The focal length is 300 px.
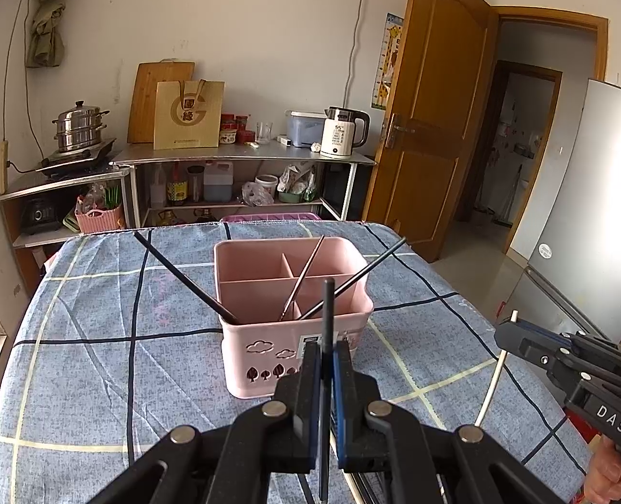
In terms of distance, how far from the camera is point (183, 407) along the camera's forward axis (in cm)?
25.6

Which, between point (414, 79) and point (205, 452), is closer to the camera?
point (205, 452)

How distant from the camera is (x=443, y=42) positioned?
1.151m

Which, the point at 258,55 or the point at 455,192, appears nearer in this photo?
the point at 258,55

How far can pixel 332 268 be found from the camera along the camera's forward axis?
337 mm

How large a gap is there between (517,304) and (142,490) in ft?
3.975

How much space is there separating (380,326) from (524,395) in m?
0.248

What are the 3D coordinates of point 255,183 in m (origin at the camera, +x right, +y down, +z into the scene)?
(-0.295, -0.369, 1.554)

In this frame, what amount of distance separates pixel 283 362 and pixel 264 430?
8.59 inches

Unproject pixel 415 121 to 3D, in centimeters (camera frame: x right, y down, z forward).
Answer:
(53.1, -68.6, 135.9)

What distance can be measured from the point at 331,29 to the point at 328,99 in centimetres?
44.7

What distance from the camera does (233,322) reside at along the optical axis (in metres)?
0.247

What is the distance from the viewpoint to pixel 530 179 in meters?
2.204

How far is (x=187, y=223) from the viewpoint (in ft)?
5.135

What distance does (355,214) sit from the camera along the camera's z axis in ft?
5.149

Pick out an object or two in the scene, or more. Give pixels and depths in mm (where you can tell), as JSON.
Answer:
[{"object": "fridge", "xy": [617, 213]}, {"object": "black chopstick", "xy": [328, 309]}, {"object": "wooden door", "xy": [430, 126], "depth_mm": 1414}, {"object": "blue checked cloth", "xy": [98, 376], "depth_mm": 259}, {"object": "metal shelf", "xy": [242, 160]}, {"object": "pink divided caddy", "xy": [257, 357], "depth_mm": 264}]

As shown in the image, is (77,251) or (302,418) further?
(77,251)

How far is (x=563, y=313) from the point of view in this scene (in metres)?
0.721
